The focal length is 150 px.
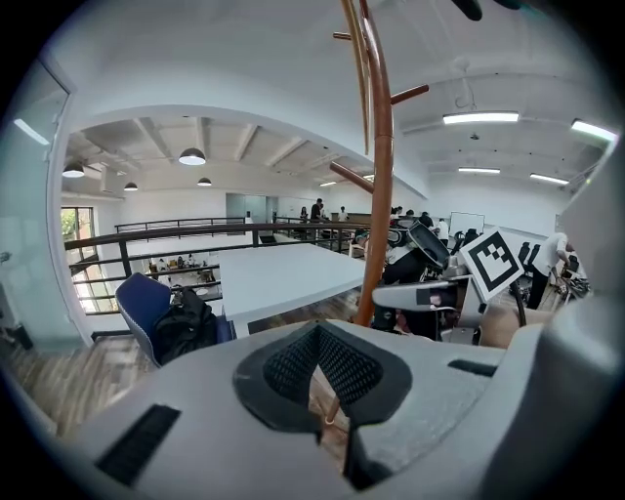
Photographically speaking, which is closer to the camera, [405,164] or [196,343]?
[196,343]

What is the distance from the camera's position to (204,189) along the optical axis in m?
4.86

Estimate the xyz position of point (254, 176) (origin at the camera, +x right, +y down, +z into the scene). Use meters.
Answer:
(-2.526, -3.092, 5.709)

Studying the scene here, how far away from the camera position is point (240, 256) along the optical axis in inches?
43.62

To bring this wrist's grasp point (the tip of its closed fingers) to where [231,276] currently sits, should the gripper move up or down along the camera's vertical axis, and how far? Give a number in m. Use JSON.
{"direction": "down", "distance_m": 0.100}

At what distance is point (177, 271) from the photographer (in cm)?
117.0

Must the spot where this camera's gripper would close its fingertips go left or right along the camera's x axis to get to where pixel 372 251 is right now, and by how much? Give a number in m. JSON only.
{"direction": "right", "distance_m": 0.090}

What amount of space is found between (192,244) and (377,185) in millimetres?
6195

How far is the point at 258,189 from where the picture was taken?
5.92 metres

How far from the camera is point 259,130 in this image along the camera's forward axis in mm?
3581

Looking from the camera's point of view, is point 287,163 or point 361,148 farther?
point 287,163

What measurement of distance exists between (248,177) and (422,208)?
7068 millimetres

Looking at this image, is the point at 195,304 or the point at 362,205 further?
the point at 362,205

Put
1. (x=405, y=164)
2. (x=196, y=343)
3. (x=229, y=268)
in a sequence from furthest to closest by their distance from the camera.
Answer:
1. (x=405, y=164)
2. (x=229, y=268)
3. (x=196, y=343)

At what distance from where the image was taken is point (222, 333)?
719mm

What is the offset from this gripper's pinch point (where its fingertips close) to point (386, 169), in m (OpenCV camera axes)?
(0.105, -0.177, 0.092)

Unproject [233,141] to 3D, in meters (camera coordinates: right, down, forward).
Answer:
(-2.663, -3.598, 3.953)

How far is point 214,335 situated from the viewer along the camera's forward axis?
2.142 ft

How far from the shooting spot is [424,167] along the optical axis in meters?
4.00

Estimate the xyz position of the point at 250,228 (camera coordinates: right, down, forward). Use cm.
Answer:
(-63.8, -20.8, 142.2)

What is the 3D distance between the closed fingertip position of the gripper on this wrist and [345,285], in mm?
705

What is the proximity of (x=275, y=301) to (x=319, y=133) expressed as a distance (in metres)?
1.98

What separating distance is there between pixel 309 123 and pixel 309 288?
1.89 meters

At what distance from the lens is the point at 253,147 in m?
4.55

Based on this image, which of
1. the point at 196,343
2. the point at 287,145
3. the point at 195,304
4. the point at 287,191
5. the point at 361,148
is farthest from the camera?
the point at 287,191

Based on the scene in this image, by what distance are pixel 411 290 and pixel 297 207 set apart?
21.258 ft

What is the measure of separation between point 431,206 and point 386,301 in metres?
6.31
